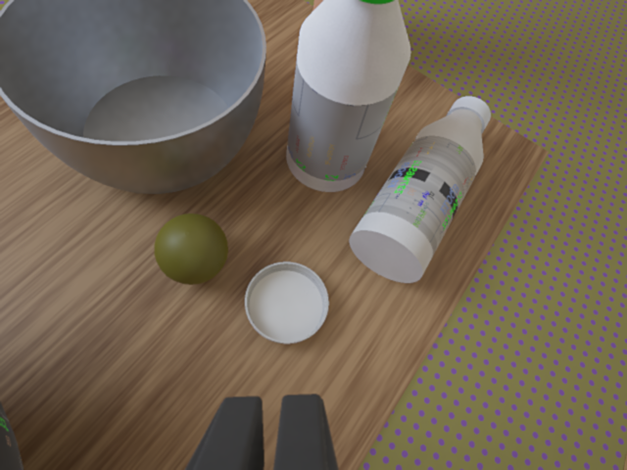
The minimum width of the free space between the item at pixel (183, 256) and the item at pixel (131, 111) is 2.0 cm.
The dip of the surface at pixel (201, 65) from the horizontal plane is 63 degrees.
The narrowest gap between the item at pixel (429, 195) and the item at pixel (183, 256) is 7.6 cm.
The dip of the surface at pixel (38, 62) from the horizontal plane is 80 degrees.
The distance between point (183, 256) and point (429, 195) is 14.9 cm.
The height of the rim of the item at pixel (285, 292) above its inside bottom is 0.9 cm.
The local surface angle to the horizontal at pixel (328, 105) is 90 degrees.
